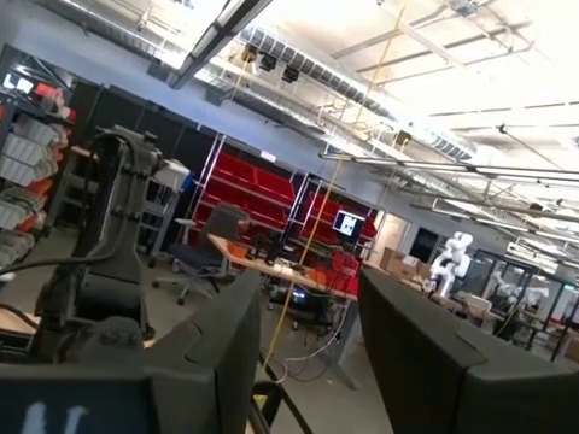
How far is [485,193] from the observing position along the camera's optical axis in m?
5.30

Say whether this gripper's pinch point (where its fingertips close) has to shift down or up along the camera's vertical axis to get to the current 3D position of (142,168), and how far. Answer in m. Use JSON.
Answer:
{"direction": "up", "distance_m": 0.081}

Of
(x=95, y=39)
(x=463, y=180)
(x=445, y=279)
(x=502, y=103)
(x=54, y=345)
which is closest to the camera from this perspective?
(x=54, y=345)

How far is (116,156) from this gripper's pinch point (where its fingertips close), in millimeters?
448

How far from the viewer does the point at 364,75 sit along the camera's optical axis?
14.776ft

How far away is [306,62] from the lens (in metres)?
4.17

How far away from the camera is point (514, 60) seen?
3414 millimetres

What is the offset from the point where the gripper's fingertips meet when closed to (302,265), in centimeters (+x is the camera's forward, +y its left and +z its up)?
(305.6, -9.3, -37.7)

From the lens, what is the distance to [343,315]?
379.2 centimetres

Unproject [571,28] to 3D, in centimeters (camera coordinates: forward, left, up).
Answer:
(286.0, -200.6, 134.7)

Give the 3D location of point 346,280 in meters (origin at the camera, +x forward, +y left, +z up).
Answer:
(3.124, -0.452, -0.505)

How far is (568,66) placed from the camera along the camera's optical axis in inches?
127.48

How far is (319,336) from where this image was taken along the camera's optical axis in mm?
4166

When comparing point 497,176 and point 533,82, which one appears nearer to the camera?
point 533,82

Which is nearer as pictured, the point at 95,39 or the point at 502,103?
the point at 502,103

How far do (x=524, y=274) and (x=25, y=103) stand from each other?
523.1cm

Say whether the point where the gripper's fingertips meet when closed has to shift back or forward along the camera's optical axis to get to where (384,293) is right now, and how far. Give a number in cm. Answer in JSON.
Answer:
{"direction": "back", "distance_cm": 2.1}

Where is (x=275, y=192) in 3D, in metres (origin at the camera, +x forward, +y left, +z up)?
(4.972, 0.183, 0.314)

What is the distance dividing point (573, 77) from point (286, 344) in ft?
11.15

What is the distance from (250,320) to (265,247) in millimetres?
3024

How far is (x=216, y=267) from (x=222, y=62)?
2550 millimetres

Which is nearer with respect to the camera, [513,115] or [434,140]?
[513,115]

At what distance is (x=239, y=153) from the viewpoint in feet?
16.12

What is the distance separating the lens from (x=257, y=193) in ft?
16.02

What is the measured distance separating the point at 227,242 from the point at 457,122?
10.634ft

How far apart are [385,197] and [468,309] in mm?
2168

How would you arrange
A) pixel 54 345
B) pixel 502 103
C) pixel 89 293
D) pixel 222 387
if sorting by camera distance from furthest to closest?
pixel 502 103 → pixel 54 345 → pixel 89 293 → pixel 222 387
